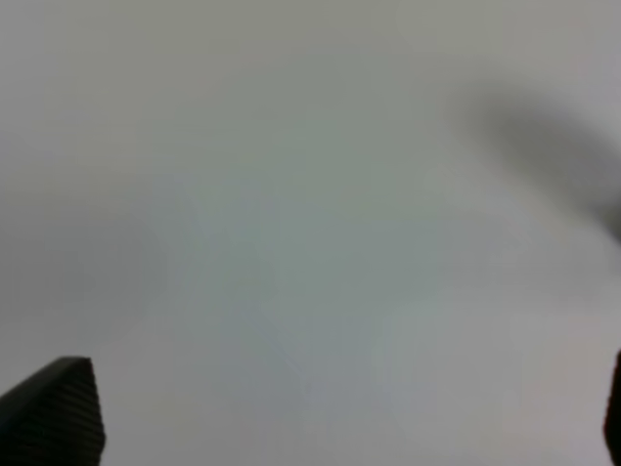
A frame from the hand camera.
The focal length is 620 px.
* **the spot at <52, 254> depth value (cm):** 44
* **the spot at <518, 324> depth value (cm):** 40
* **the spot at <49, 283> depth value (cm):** 43
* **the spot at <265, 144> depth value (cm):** 45
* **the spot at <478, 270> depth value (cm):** 41
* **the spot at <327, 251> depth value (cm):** 42
